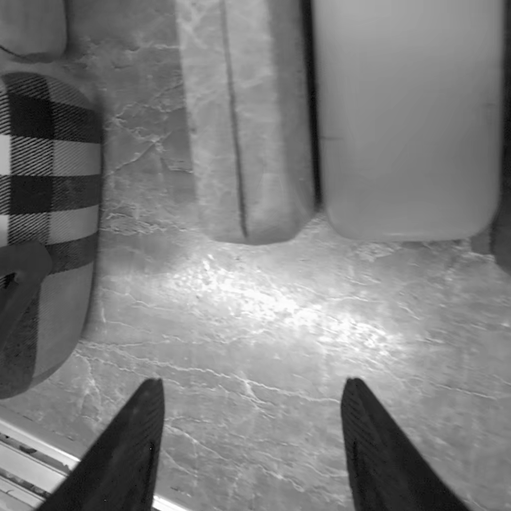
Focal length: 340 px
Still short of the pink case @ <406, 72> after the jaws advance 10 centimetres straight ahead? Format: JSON {"answer": false}
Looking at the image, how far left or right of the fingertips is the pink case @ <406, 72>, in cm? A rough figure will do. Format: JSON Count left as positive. {"left_cm": -6}
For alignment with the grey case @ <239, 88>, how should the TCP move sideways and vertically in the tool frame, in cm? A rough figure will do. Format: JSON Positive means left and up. {"left_cm": 0, "up_cm": 7}
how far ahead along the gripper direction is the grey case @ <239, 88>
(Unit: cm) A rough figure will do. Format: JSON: {"answer_cm": 5}
